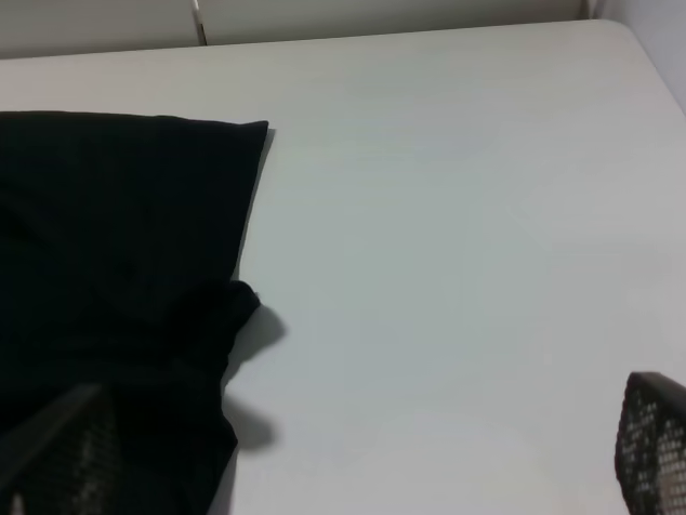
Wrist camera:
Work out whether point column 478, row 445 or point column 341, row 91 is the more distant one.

Point column 341, row 91

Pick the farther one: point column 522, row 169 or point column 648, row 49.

Point column 648, row 49

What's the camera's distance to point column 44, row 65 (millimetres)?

681 millimetres

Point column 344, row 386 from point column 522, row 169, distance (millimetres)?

246 millimetres

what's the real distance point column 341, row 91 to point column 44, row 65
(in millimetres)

311 millimetres

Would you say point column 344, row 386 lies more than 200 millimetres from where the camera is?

Yep

